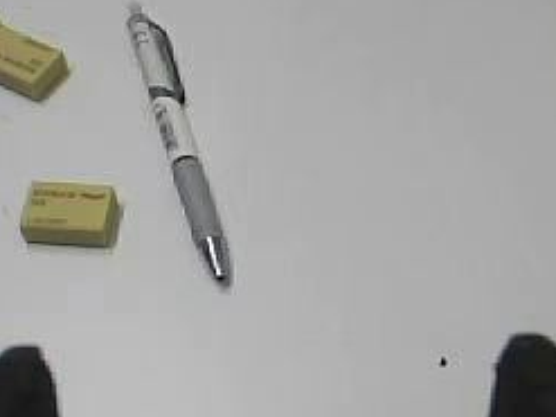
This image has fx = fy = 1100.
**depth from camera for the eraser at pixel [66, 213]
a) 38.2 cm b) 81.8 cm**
a

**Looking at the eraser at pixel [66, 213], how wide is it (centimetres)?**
2.2 cm

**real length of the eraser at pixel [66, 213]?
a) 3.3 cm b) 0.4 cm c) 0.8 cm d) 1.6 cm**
a

